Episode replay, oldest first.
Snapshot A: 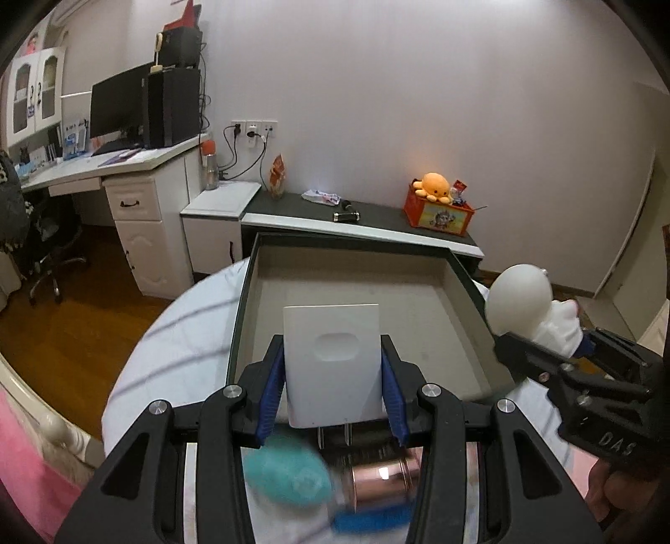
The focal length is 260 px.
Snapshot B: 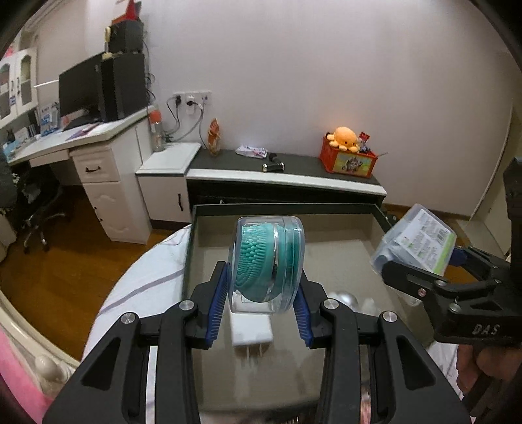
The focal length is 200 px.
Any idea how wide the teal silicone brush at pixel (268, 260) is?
Close to 35 millimeters.
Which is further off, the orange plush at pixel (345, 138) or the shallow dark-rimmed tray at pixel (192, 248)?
The orange plush is farther.
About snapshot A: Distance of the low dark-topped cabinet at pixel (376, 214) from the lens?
Close to 1279 millimeters.
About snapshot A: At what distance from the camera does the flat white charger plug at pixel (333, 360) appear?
104 millimeters from the camera.
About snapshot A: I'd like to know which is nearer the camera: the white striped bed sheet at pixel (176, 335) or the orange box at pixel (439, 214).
The closer one is the white striped bed sheet.
